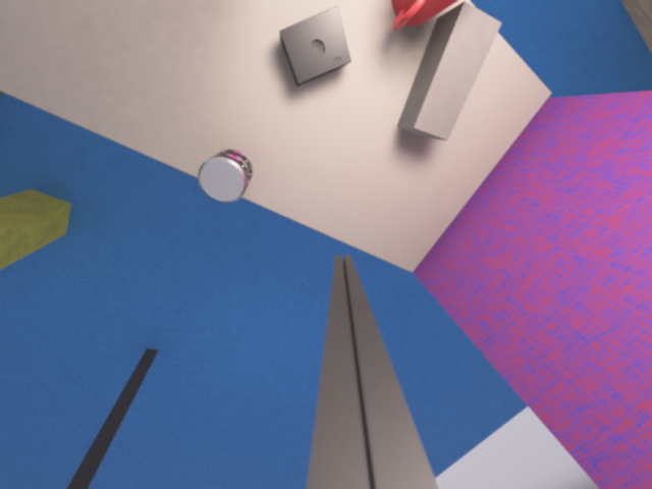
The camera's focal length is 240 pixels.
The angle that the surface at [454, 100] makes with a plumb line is 90 degrees.
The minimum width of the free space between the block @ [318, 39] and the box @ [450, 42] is 0.136 metres.
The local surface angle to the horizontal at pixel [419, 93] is 90 degrees.
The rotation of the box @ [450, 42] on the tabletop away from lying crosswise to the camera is 73 degrees.
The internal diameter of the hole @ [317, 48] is 0.024 metres.
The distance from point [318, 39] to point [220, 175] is 0.263 metres.
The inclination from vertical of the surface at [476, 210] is 0 degrees.
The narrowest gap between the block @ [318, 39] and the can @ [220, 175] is 0.156 metres.
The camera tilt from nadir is 29 degrees.
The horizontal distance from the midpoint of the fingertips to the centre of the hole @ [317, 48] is 0.164 metres.
